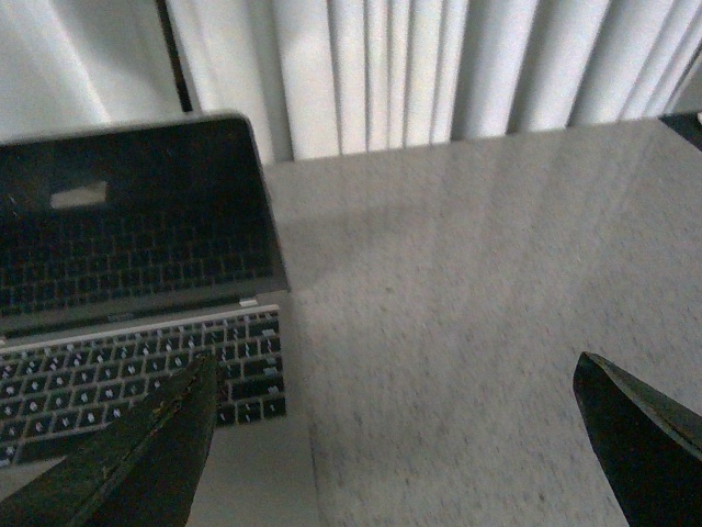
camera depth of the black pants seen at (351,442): black pants not visible
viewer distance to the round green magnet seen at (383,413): not in frame
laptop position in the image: (131,275)
